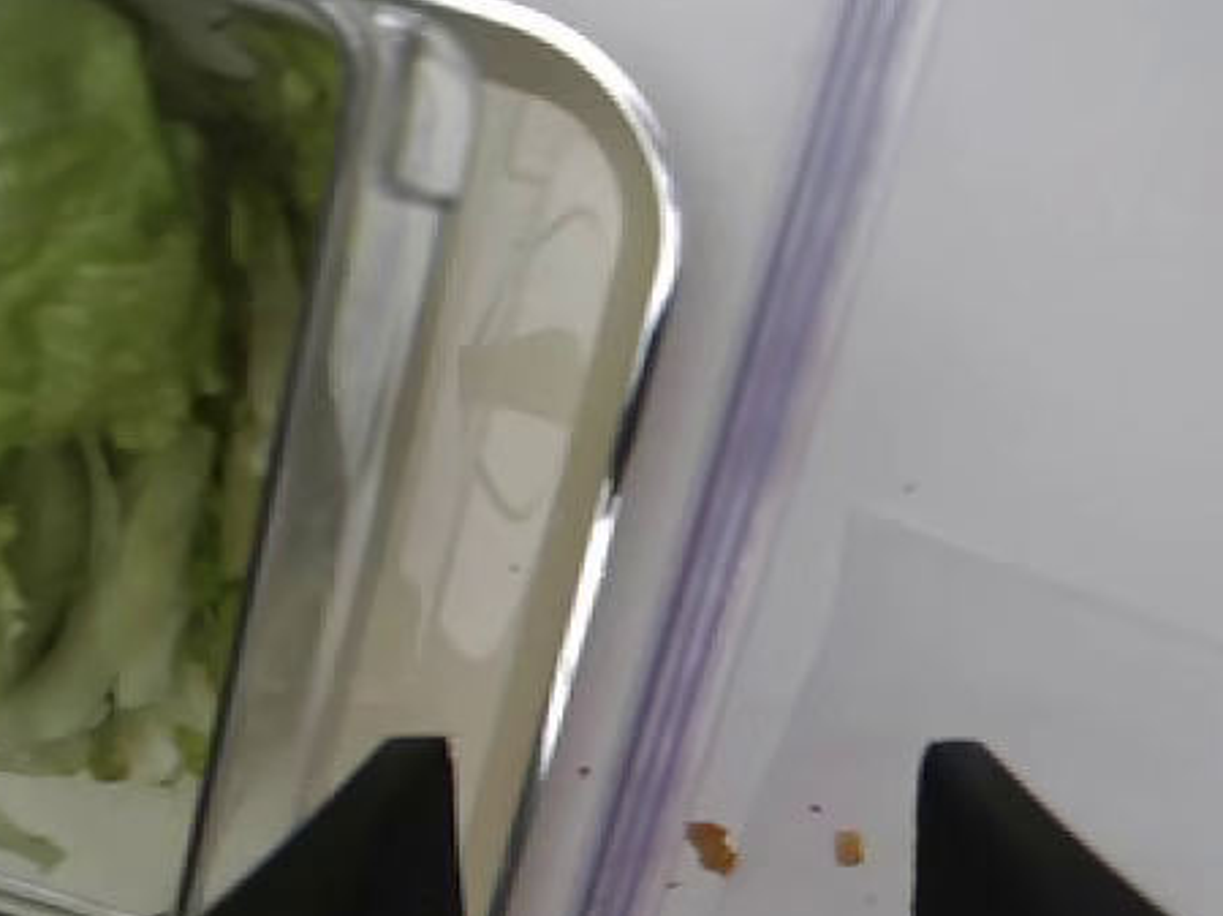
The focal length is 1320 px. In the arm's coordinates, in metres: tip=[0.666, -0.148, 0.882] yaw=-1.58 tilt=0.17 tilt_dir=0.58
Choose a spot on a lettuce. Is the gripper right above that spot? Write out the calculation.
Lettuce: at (6, 327)
Where the gripper would land: (743, 525)
Gap right in the picture ≈ -0.094 m
Gap up in the picture ≈ 0.038 m
Picture right, in the arm's axes = (cos(yaw), sin(yaw)) = (cos(-1.58), sin(-1.58)) = (-0.009, -1.000)
Picture up, in the arm's axes = (-sin(yaw), cos(yaw)) = (1.000, -0.009)
Move = gap right * picture right + gap up * picture up = -0.094 * (-0.009, -1.000) + 0.038 * (1.000, -0.009) = (0.039, 0.094) m
New position = tip + move = (0.666, -0.148) + (0.039, 0.094) = (0.705, -0.054) m
Distance to move = sqrt(0.039^2 + 0.094^2) = 0.102 m
Lined up (within 0.02 m)? 0.102 >= 0.02, so no
